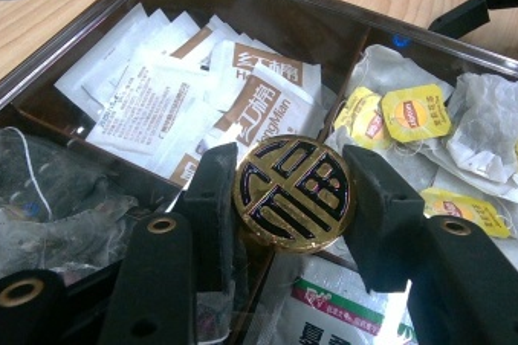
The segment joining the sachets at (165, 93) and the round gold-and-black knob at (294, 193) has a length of 0.111 metres.
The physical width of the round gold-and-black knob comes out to 0.033 metres.
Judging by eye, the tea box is 0.143 metres from the camera.
